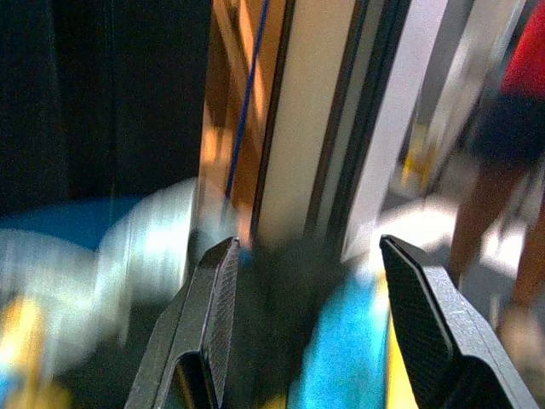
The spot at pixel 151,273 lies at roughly 231mm from the camera.
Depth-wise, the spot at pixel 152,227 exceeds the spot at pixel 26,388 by 75mm.
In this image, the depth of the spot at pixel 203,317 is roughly 73mm.
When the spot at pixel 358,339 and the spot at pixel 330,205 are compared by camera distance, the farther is the spot at pixel 330,205.
